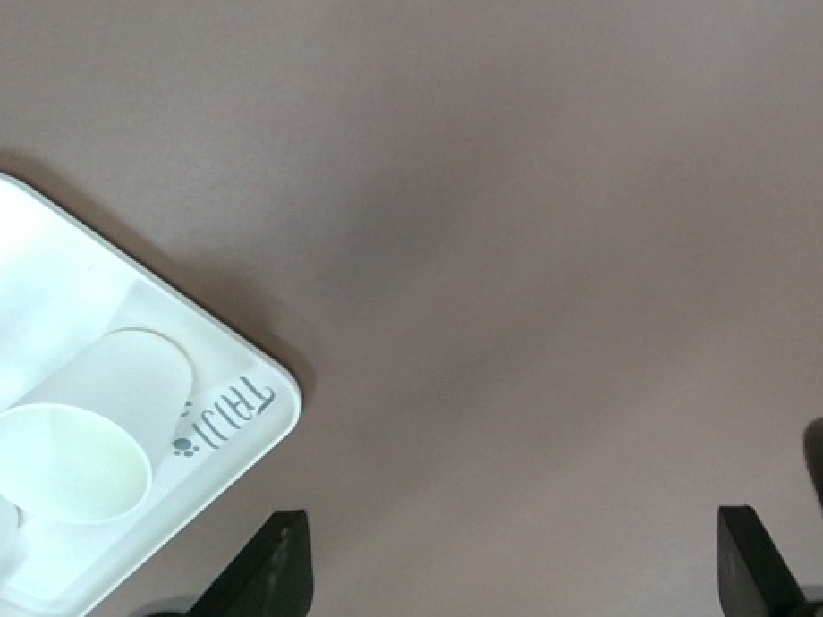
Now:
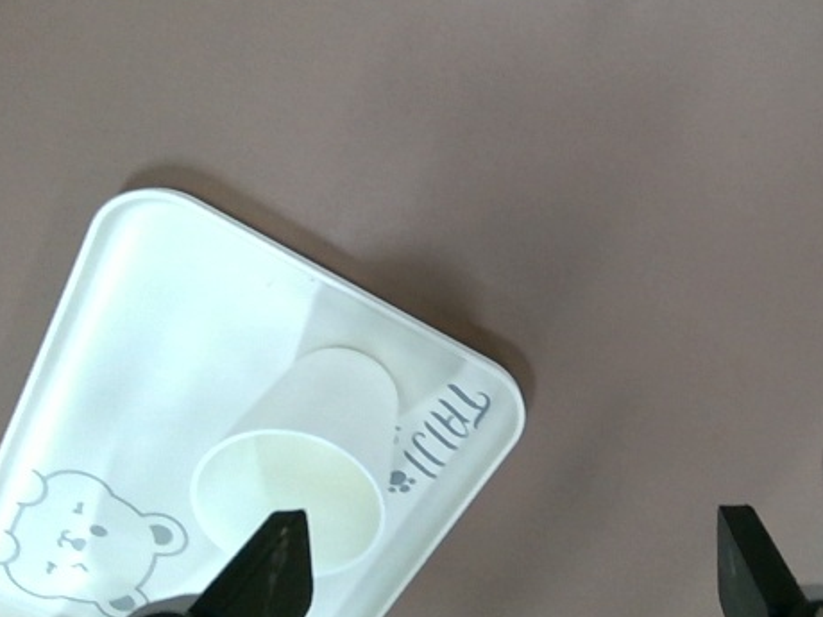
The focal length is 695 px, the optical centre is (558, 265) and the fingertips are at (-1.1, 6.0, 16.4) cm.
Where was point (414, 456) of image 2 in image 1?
[201, 429]
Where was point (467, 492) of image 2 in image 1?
[242, 466]
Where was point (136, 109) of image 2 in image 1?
out of view
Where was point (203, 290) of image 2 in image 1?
[24, 263]
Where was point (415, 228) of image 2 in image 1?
[229, 247]
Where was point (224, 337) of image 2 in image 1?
[39, 305]
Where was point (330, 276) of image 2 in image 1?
[144, 273]
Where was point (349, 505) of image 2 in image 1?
[126, 468]
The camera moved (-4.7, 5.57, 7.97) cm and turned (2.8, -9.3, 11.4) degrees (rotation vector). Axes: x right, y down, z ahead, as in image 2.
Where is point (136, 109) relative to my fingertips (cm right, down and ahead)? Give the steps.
Same point in image 1: out of view, so can't triangulate
Estimated depth ≈ 29.7 cm
Right of the camera ≈ -18.3 cm
Down from the camera ≈ -6.8 cm
From the fingertips = (right, down, depth) − fingertips = (-18.3, -6.8, 29.7) − (-1.1, 6.0, 16.4) = (-17.2, -12.8, 13.3) cm
Between the fingers? no
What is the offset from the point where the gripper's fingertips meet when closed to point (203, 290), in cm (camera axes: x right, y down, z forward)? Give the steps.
Same point in image 1: (24, 263)
Lens distortion: small
Without the rotation = (24, 263) rotated by (-2.8, 9.3, -11.4) degrees = (194, 380)
Shift in y = 380 − 290 = 90 px
Pixels from centre = 380 − 265 = 115 px
Depth = (focal length × move down − pixels from centre × move ahead) ÷ shift = (695 × 5.57 − 115 × 7.97) ÷ 90 = (3871.15 − 916.55) ÷ 90 = 2954.6 ÷ 90 = 32.8 cm
Right of the camera = (x − centre x) × depth ÷ focal length = (203 − 558) × 32.8 ÷ 695 = -16.8 cm
Down from the camera = (y − centre y) × depth ÷ focal length = (290 − 265) × 32.8 ÷ 695 = 1.2 cm
From the fingertips = (right, down, depth) − fingertips = (-16.8, 1.2, 32.8) − (-1.1, 6.0, 16.4) = (-15.7, -4.8, 16.4) cm
Between the fingers? no
